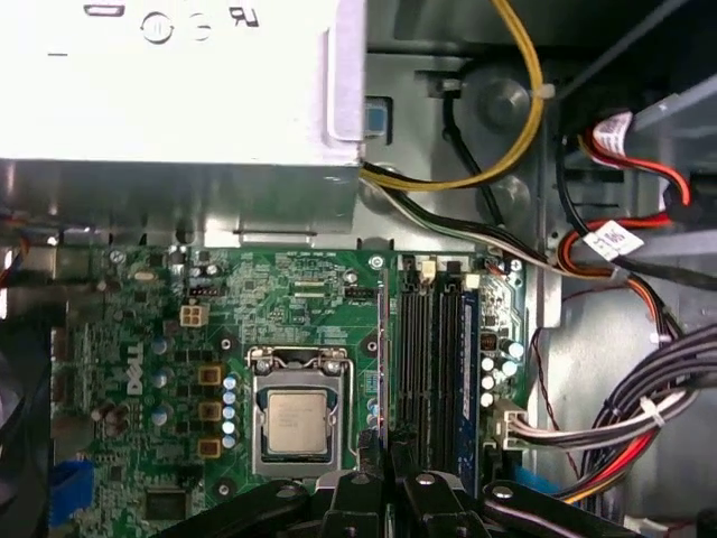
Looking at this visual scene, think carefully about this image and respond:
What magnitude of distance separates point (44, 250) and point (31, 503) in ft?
0.343

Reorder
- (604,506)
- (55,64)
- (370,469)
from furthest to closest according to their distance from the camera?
(604,506) → (370,469) → (55,64)

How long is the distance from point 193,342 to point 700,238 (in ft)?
0.712

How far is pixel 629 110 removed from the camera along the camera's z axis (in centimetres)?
17.2

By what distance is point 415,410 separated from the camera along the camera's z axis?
0.227m

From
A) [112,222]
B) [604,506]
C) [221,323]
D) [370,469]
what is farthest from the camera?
[221,323]

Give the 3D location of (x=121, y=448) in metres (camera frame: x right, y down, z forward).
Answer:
(-0.122, 0.090, 0.227)

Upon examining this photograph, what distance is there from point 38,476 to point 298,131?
0.178 m

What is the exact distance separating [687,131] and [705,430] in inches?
7.16

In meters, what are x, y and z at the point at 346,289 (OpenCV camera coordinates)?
(-0.005, 0.007, 0.225)

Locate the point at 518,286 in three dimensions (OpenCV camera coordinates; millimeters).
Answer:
(85, 6, 234)

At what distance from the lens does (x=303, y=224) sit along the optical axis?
7.95 inches

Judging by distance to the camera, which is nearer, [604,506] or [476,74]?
[604,506]

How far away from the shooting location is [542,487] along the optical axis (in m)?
0.203

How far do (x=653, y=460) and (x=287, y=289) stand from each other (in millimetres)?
231

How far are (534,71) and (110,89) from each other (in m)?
0.144

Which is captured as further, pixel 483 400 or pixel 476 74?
pixel 476 74

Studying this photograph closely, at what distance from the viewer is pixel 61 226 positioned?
220 millimetres

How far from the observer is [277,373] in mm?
224

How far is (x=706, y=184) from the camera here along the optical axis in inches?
9.52

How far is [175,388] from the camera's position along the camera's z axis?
0.748 feet

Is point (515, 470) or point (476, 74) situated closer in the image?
point (515, 470)

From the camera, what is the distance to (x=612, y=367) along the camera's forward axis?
251mm
